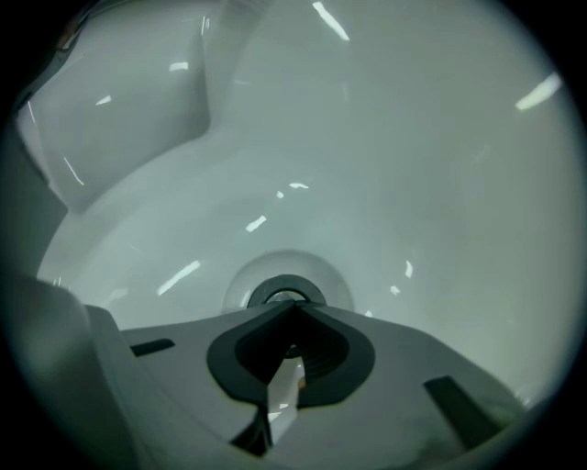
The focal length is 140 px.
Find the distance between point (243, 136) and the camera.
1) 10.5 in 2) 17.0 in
2) 17.0 in
